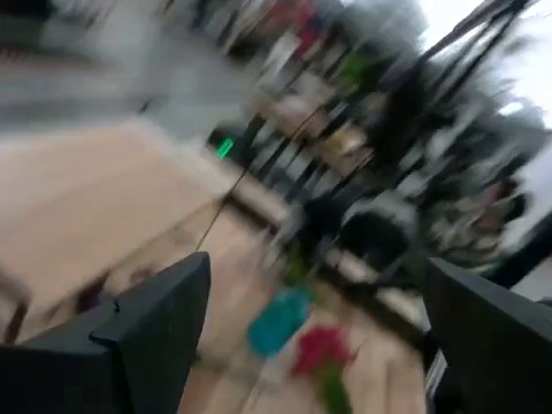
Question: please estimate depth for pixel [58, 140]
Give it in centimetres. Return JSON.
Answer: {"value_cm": 45.4}

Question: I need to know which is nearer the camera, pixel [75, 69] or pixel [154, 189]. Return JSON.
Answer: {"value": "pixel [154, 189]"}

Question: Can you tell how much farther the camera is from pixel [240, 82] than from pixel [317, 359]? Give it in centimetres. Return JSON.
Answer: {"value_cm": 410.7}

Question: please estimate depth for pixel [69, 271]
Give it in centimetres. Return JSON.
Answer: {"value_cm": 32.2}

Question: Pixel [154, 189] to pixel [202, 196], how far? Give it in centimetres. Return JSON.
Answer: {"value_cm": 7.4}

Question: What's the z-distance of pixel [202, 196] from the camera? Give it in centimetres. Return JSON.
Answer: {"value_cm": 53.9}

